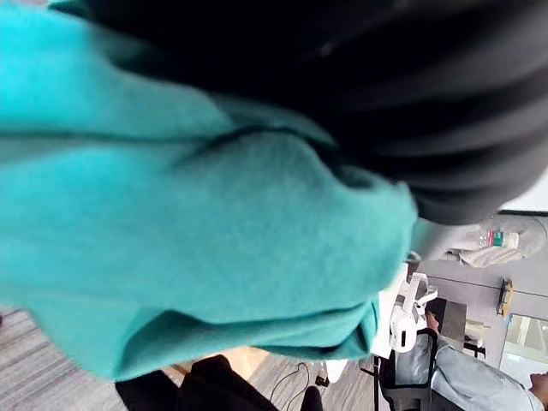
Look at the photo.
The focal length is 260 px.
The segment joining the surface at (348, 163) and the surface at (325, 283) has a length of 32 mm.
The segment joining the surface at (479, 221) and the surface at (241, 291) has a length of 71 mm.
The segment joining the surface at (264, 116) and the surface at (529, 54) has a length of 50 mm.
